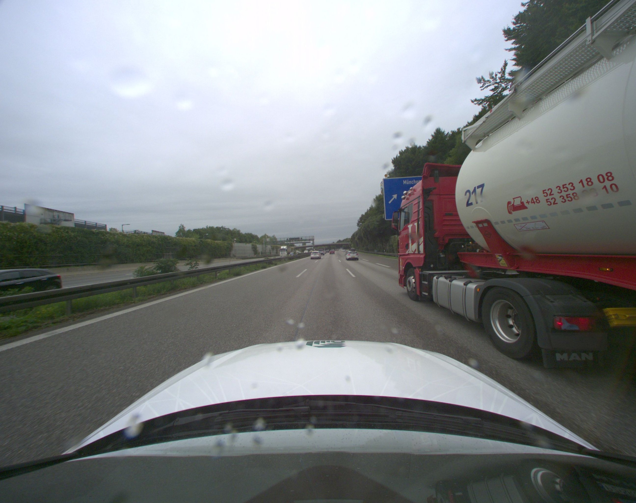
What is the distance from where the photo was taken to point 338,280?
12.4 meters

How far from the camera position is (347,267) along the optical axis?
2121 centimetres

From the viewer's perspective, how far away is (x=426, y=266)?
19.7 ft

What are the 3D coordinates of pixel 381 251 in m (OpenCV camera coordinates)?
(14.92, 0.40, 59.65)

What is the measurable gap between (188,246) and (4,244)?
33251 millimetres

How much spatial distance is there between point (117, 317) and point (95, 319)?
413 mm

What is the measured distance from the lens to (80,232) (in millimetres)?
26258

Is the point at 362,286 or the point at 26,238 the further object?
the point at 26,238

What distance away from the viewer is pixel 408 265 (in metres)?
7.43

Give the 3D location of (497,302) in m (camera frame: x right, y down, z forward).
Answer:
(2.63, 0.78, 3.57)

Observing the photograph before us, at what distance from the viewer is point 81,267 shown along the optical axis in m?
24.7

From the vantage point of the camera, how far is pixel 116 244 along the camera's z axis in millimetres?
30312

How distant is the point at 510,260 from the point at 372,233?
63.2 metres

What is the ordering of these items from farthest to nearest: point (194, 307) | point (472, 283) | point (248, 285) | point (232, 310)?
point (248, 285) > point (194, 307) > point (232, 310) > point (472, 283)

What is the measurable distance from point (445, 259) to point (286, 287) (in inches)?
252

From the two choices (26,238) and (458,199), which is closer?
(458,199)

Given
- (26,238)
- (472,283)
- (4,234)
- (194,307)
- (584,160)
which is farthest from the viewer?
(26,238)

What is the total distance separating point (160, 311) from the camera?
6.19m

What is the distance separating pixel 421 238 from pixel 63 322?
29.2 feet

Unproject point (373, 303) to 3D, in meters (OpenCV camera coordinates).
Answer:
(1.42, 1.49, 6.68)

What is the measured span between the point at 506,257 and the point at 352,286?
636 cm

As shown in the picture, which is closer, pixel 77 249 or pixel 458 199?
pixel 458 199

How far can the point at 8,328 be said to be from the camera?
15.7 ft
